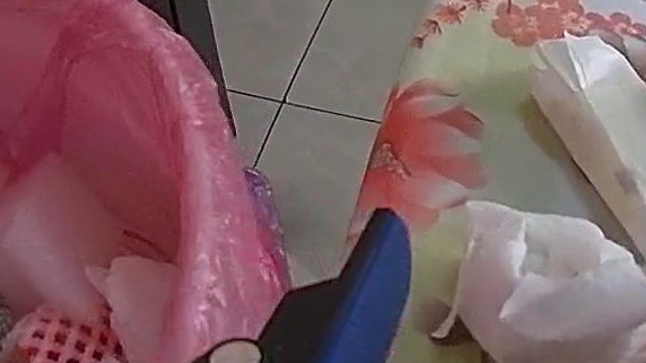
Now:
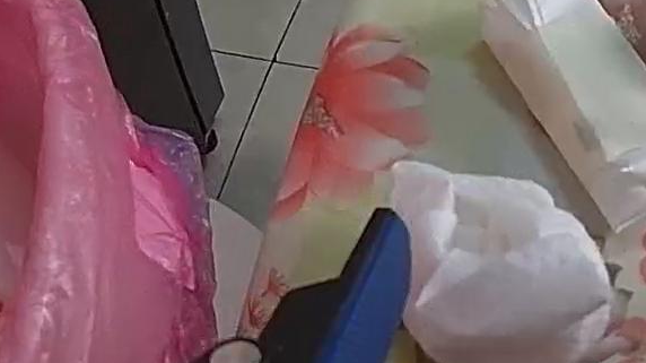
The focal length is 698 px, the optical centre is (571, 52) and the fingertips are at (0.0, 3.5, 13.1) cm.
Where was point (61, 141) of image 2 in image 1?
[206, 175]
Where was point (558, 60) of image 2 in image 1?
[601, 117]
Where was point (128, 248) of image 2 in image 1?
[255, 268]
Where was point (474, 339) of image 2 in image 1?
[545, 347]
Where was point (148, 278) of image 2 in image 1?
[264, 295]
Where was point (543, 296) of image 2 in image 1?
[605, 310]
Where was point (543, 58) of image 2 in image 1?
[588, 115]
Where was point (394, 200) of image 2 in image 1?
[476, 233]
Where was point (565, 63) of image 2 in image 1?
[607, 120]
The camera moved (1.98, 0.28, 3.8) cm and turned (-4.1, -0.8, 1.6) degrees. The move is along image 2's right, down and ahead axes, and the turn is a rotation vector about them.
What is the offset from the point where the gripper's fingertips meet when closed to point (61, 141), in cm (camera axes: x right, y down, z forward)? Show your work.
In image 1: (206, 175)
Lens distortion: too large to triangulate
Estimated depth ≈ 11.5 cm
Right of the camera ≈ -10.5 cm
Down from the camera ≈ 1.9 cm
From the fingertips = (right, down, depth) − fingertips = (-10.5, 1.9, 11.5) − (0.0, 3.5, 13.1) = (-10.5, -1.6, -1.6) cm
Between the fingers? no
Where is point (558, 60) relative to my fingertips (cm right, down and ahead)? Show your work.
In image 1: (601, 117)
Lens distortion: small
Without the rotation = (601, 117) rotated by (4.1, 0.8, -1.6) degrees = (612, 66)
Disparity in x = 612 − 558 = 54 px
Pixels from centre = 612 − 571 = 41 px
Depth = (focal length × move right − pixels from centre × move ahead) ÷ disparity = (698 × 1.98 − 41 × 3.8) ÷ 54 = (1382.04 − 155.8) ÷ 54 = 1226.24 ÷ 54 = 22.7 cm
Right of the camera = (x − centre x) × depth ÷ focal length = (558 − 571) × 22.7 ÷ 698 = -0.4 cm
Down from the camera = (y − centre y) × depth ÷ focal length = (60 − 52) × 22.7 ÷ 698 = 0.3 cm
From the fingertips = (right, down, depth) − fingertips = (-0.4, 0.3, 22.7) − (0.0, 3.5, 13.1) = (-0.4, -3.2, 9.6) cm
Between the fingers? no
